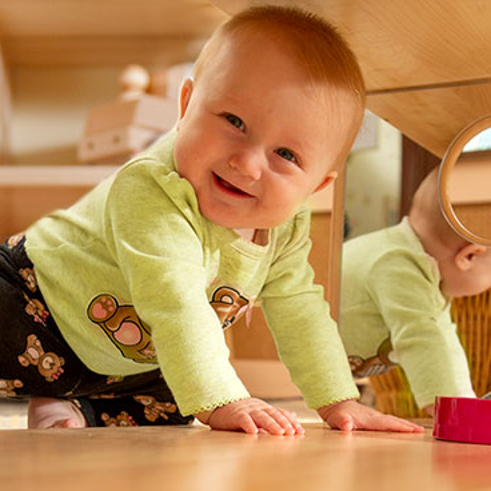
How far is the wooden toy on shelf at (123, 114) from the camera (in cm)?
202.1
